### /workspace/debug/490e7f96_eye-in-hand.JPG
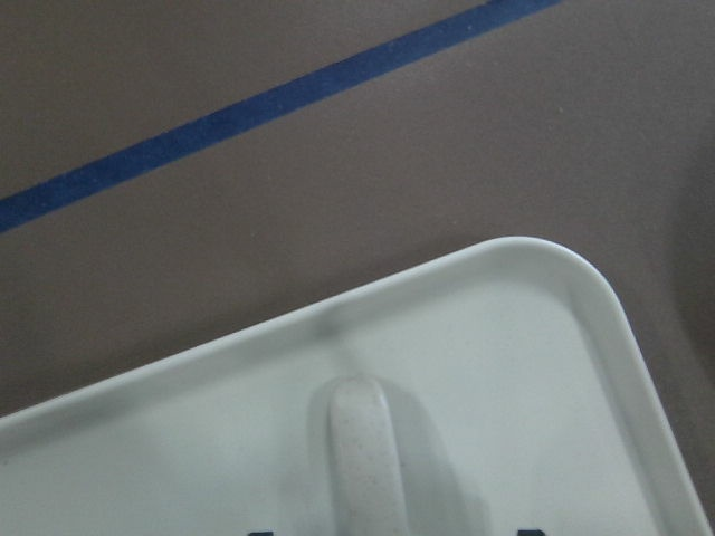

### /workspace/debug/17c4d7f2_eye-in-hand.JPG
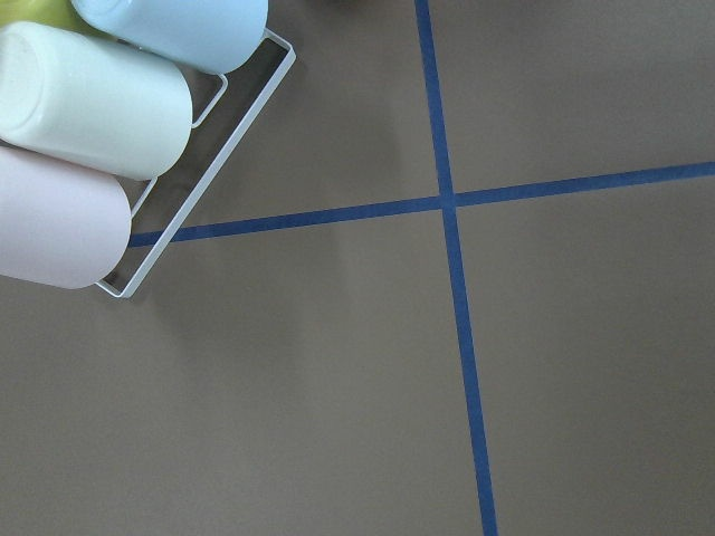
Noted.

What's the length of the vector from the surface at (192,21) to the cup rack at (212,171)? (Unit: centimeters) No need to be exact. 13 cm
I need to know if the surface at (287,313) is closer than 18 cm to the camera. no
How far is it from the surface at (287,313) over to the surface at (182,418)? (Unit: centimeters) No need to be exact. 11 cm
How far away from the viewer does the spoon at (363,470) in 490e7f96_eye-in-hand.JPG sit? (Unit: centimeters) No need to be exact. 16 cm
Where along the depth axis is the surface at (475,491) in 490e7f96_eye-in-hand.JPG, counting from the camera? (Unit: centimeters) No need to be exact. 16 cm
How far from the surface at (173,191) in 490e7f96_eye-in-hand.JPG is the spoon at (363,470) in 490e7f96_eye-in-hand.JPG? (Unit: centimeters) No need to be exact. 11 cm
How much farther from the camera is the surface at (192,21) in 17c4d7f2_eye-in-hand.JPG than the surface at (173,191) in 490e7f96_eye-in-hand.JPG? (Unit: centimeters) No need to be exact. 11 cm
